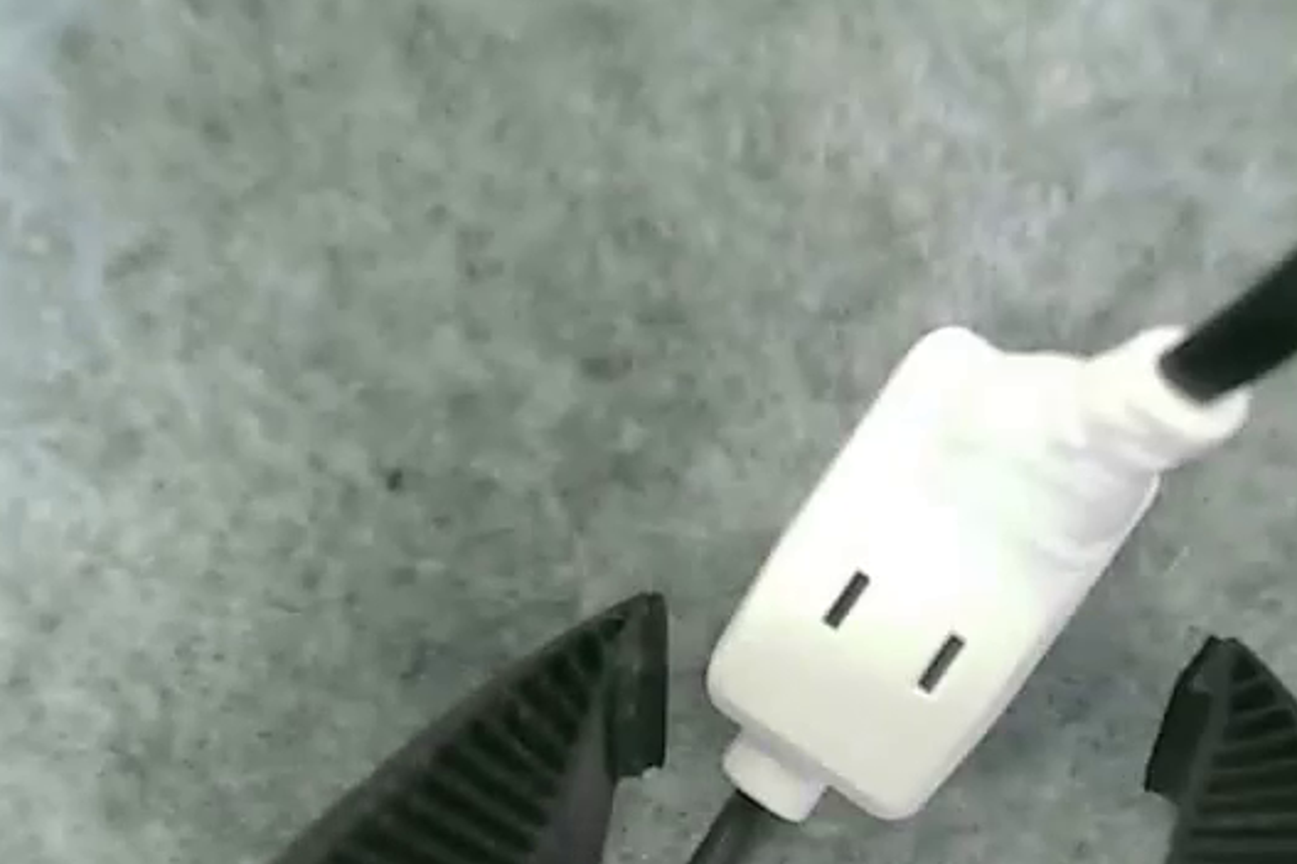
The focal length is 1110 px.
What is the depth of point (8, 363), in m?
0.140
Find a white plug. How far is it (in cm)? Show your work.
Position in the image: (990, 483)
Opposite edges: (837, 459), (1055, 639)
Apparent size = sqrt((1055 - 837)^2 + (639 - 459)^2) = 283 px
Real size: about 3.0 cm
Depth = focal length * real size / apparent size = 1110 * 3.0 / 283 = 11.8 cm
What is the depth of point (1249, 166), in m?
0.132
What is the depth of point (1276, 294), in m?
0.080
